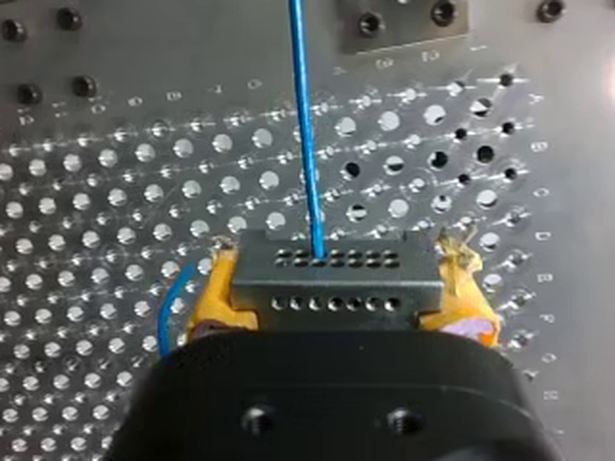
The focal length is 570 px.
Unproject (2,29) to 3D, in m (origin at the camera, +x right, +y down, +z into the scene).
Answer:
(-0.148, -0.098, 0.289)

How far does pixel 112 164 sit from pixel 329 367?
243 mm

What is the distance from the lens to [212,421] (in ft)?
0.244

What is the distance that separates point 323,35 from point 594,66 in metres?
0.116

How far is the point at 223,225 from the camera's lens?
0.955ft

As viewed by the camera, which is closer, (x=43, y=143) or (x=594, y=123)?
(x=594, y=123)

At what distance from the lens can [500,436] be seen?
0.070 meters

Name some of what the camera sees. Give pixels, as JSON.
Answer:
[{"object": "blue cable", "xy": [306, 125]}]

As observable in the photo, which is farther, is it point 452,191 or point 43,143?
point 43,143

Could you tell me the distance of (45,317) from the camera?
12.98 inches

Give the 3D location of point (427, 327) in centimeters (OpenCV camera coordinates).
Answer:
(2.4, 2.0, 11.5)

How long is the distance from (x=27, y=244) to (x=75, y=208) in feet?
0.128

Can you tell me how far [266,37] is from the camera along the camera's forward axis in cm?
26.3

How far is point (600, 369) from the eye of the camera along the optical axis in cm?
26.8

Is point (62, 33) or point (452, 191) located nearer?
point (452, 191)

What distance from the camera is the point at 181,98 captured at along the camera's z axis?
0.279m

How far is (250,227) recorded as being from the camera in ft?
0.947

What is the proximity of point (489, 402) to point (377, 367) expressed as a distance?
0.016 meters
